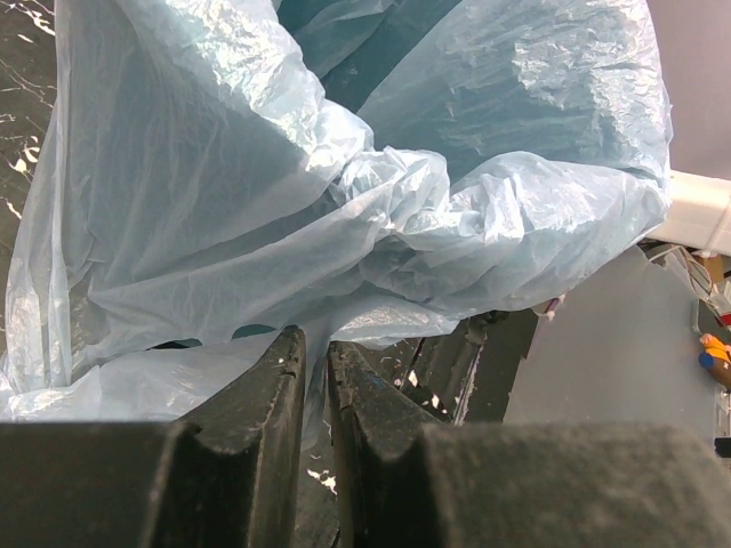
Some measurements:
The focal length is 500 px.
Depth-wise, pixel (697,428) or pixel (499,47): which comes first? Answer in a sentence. Of pixel (697,428) and pixel (499,47), the shallower in depth is pixel (499,47).
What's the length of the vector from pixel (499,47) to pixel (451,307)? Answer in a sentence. The Euclidean distance from pixel (499,47) to pixel (451,307) measures 12.5cm.
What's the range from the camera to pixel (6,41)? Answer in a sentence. From the viewpoint of this photo, pixel (6,41) is 33.9cm away.
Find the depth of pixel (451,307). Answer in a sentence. The distance from the camera to pixel (451,307) is 13.8cm.
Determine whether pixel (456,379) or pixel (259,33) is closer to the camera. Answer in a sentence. Of pixel (259,33) and pixel (456,379), the one nearer the lens is pixel (259,33).
